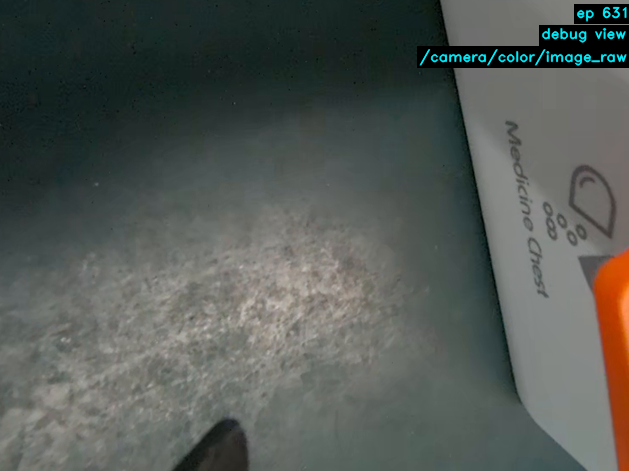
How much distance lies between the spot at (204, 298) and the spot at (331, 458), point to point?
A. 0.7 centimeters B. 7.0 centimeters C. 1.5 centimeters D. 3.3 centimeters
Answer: B. 7.0 centimeters
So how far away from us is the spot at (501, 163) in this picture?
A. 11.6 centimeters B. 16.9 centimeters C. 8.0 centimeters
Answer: B. 16.9 centimeters
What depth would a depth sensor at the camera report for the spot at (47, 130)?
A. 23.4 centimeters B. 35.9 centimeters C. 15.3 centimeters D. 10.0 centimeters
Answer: C. 15.3 centimeters
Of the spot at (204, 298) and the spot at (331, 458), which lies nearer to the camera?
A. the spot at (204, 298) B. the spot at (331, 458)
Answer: A. the spot at (204, 298)
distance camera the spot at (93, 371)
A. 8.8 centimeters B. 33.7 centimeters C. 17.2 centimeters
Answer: C. 17.2 centimeters
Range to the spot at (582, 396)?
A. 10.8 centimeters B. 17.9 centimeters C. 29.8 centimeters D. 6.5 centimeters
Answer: B. 17.9 centimeters
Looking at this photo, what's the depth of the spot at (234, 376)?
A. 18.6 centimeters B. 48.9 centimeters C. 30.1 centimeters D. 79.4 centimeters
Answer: A. 18.6 centimeters
